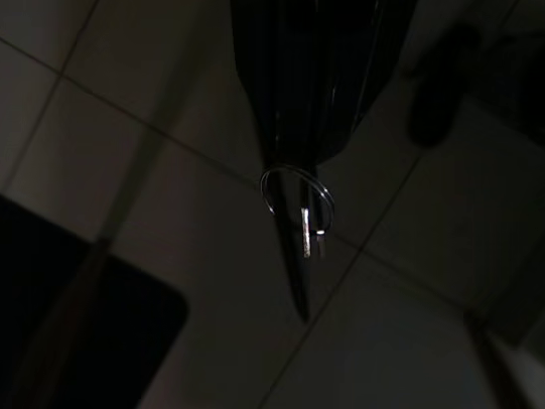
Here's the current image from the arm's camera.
Q: 20 centimetres: is the surface at (x=264, y=77) farther than that from the camera?
A: no
Q: Can you tell how far the surface at (x=284, y=28) is from the camera? A rough figure will do.
A: 7 centimetres
Q: In this picture, how far from the camera is the surface at (x=282, y=39)? A rough figure will do.
A: 7 centimetres
Q: How far do you reckon the surface at (x=26, y=128) is from the surface at (x=284, y=28)? A rough figure will do.
A: 75 centimetres
Q: Next: the surface at (x=130, y=157) or the surface at (x=291, y=100), which is closer to the camera?
A: the surface at (x=291, y=100)
Q: How much distance separates the camera from the surface at (x=237, y=3)? A rough figure will do.
A: 7 centimetres
Q: From this vantage point, how far off is the surface at (x=26, y=128)? A rough figure will do.
A: 68 centimetres
